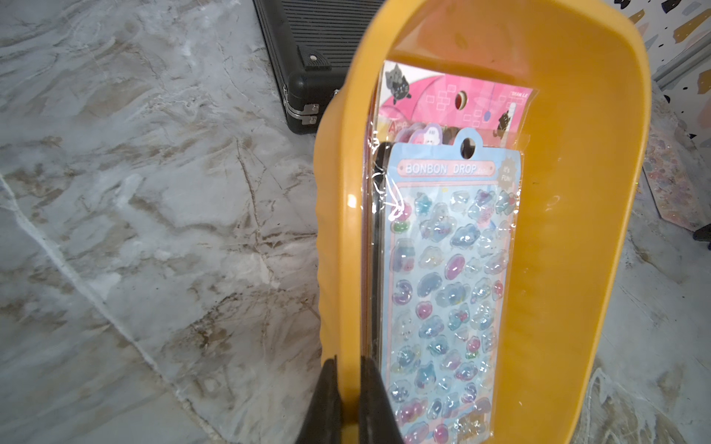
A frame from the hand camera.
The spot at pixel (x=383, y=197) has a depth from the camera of 109 millimeters.
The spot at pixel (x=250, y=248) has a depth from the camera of 206 millimeters.
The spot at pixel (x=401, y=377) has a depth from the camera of 131 millimeters.
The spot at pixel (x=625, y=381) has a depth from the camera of 248 millimeters.
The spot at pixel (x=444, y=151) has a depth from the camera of 118 millimeters.
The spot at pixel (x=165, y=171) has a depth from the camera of 211 millimeters.
